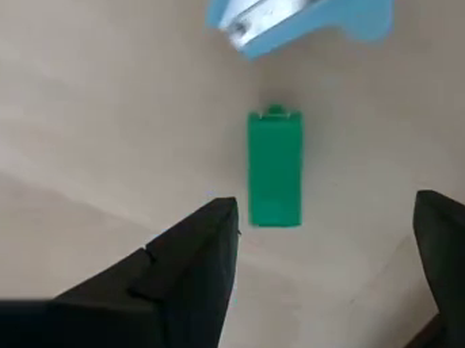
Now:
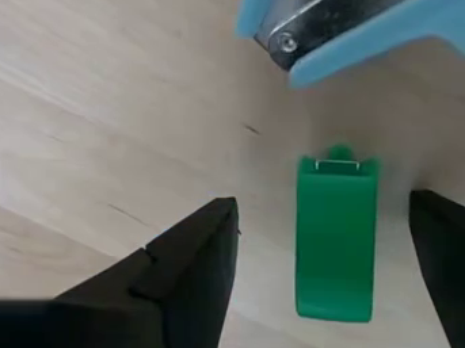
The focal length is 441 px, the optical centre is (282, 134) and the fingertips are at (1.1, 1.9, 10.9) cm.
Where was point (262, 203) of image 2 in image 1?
[217, 144]
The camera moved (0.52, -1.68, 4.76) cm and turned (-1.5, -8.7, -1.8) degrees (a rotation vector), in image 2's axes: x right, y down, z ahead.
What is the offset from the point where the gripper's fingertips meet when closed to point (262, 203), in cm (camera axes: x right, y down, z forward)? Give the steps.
In image 1: (217, 144)
Lens distortion: small
Corrected for the turn = (217, 144) rotated by (1.5, 8.7, 1.8) degrees = (284, 131)
Parallax in y = 131 - 203 = -72 px
Pixels from centre = 131 - 134 = -3 px
Depth = (focal length * move down - pixels from centre * move ahead) / parallax = (441 * (-1.68) - (-3) * 4.76) / (-72) = (-740.88 - (-14.28)) / (-72) = -726.6 / (-72) = 10.1 cm
Right of the camera = (x - centre x) * depth / focal length = (262 - 282) * 10.1 / 441 = -0.5 cm
Down from the camera = (y - centre y) * depth / focal length = (203 - 134) * 10.1 / 441 = 1.6 cm
Offset = (right, down, depth) - fingertips = (-0.5, 1.6, 10.1) - (1.1, 1.9, 10.9) = (-1.6, -0.3, -0.8) cm
Between the fingers? yes
